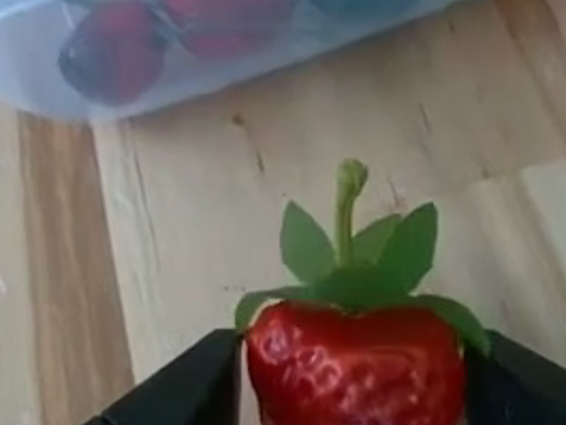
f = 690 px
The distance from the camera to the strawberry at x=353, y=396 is 9.4 cm.
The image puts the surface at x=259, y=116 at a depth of 14.2 cm.
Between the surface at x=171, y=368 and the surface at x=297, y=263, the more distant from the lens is the surface at x=297, y=263.
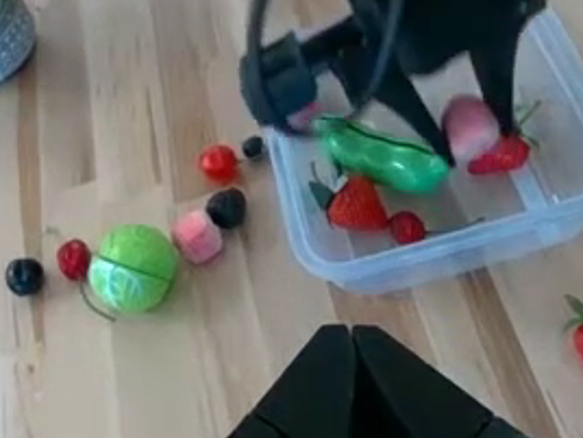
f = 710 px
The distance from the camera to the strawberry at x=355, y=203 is 41.5 cm.
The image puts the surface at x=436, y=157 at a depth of 40.2 cm.
